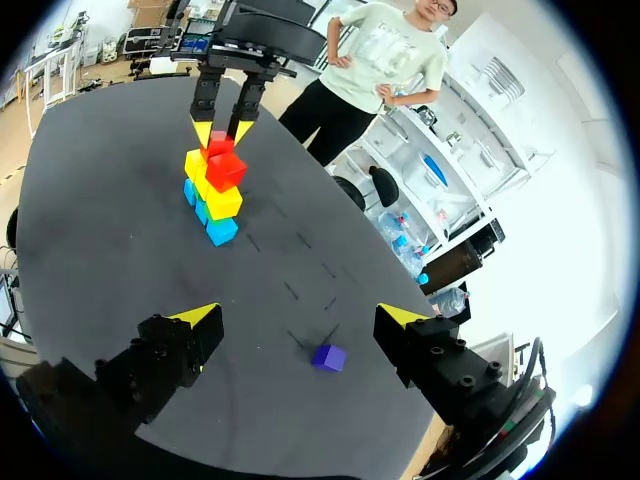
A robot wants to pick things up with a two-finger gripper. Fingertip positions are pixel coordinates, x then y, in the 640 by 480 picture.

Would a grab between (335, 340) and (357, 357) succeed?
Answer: No

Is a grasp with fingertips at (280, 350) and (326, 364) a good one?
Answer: No

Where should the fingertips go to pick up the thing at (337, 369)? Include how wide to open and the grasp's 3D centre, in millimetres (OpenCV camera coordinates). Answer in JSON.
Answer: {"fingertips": [[311, 377], [336, 341]], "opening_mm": 69, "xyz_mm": [26, 175, 254]}

